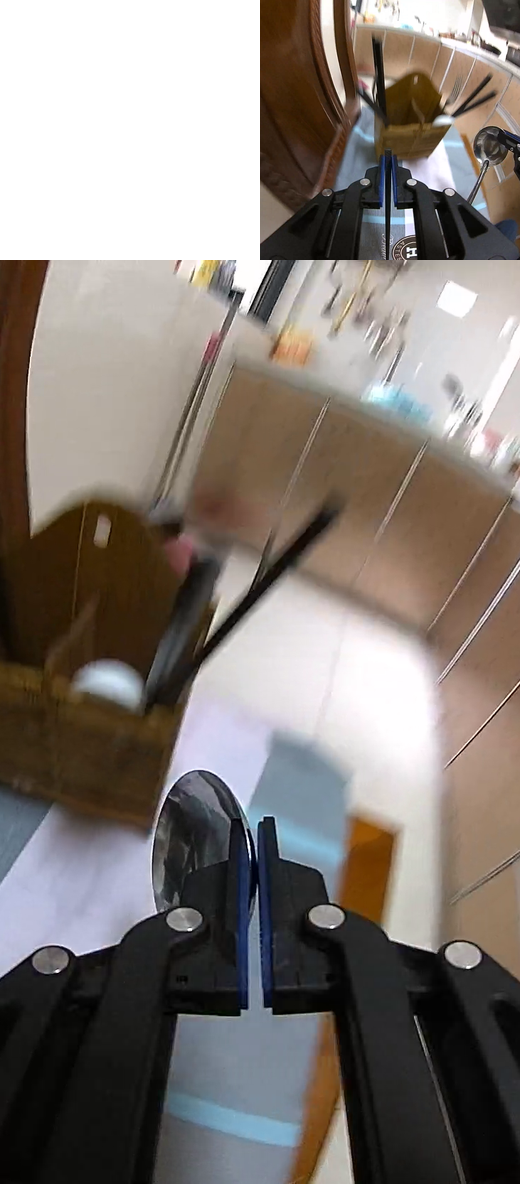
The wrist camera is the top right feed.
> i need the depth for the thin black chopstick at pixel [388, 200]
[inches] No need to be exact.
4
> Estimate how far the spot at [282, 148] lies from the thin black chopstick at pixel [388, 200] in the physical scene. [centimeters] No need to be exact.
11
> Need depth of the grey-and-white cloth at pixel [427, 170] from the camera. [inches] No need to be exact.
11
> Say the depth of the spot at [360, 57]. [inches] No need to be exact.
55
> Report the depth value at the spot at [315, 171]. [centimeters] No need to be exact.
13
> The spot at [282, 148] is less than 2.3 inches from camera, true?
No.
